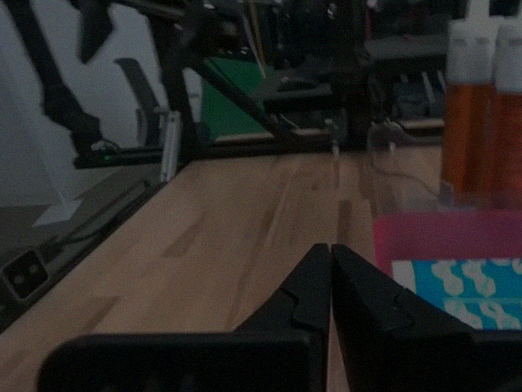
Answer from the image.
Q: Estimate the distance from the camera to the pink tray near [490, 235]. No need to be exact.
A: around 28cm
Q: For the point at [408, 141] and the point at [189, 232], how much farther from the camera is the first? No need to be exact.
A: around 18cm
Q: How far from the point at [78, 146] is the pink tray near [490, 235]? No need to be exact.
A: around 79cm
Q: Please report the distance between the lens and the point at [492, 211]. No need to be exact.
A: around 28cm
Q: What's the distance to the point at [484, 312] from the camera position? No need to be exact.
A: around 23cm
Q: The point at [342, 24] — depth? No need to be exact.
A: around 60cm
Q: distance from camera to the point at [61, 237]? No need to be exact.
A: around 48cm
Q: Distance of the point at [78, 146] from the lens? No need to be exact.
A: around 80cm
